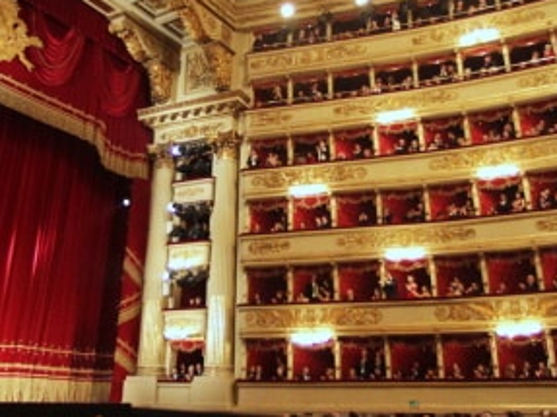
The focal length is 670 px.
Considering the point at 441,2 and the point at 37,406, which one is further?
the point at 441,2

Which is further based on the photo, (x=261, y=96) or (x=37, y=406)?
(x=261, y=96)

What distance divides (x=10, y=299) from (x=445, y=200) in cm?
1003

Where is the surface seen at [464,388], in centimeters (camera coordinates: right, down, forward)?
(371, 353, 1388)

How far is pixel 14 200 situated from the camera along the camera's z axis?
15.2 meters

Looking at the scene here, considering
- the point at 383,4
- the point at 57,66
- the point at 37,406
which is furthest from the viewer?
the point at 383,4

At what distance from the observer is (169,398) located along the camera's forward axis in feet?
50.5

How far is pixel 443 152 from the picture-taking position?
1562cm

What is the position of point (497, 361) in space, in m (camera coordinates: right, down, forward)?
(4.41, 3.02, 13.97)

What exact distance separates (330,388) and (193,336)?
3496mm

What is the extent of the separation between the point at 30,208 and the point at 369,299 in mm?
8087

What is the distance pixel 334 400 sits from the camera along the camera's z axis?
14.6 metres

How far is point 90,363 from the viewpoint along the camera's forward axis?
1642 cm

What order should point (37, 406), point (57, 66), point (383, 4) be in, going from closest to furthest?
point (37, 406) < point (57, 66) < point (383, 4)

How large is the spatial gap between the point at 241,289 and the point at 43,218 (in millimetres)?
4996

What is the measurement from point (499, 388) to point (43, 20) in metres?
12.4

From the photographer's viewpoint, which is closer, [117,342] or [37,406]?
[37,406]

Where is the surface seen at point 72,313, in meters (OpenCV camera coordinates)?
(-4.91, 2.43, 16.16)

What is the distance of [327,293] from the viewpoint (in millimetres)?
15906

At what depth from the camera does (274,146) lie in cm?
1745

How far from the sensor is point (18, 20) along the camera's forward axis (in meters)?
14.0

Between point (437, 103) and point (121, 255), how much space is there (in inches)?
355

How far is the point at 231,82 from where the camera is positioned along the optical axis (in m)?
17.8
